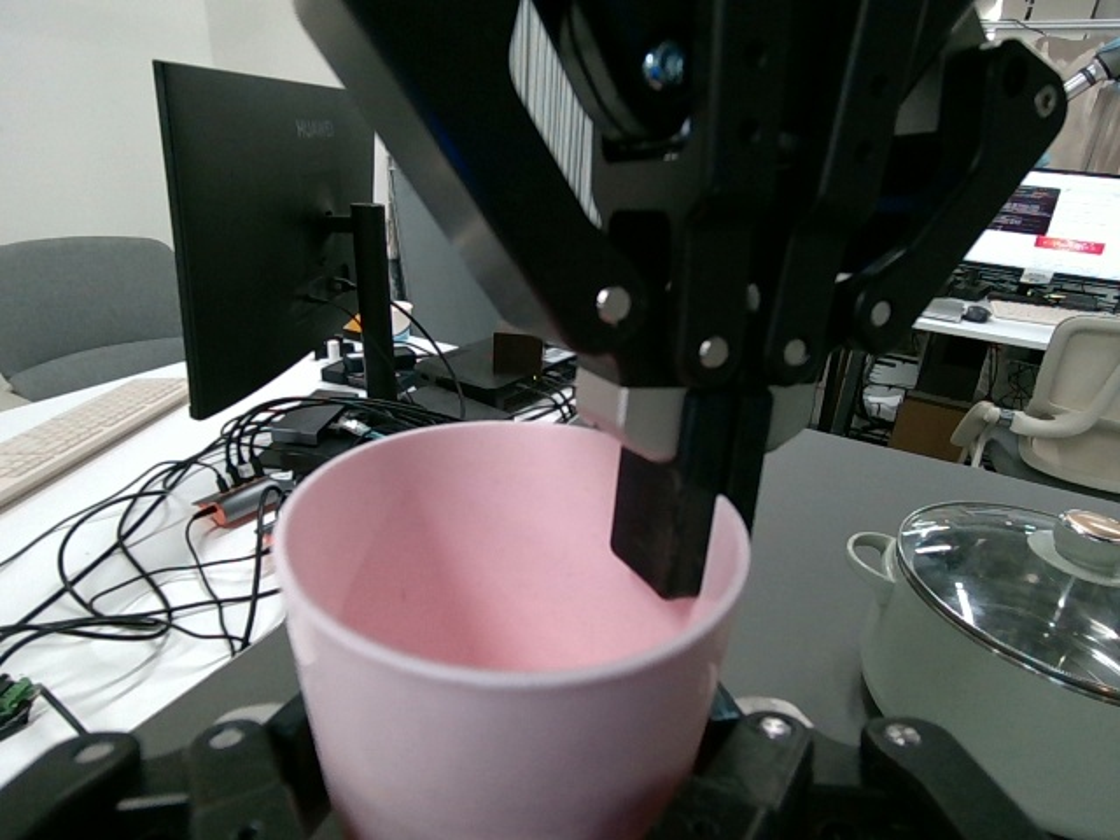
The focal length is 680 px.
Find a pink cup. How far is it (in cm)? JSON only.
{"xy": [503, 690], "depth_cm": 7.5}
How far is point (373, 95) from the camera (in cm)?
8.9
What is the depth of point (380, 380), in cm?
92.2
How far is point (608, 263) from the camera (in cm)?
10.0
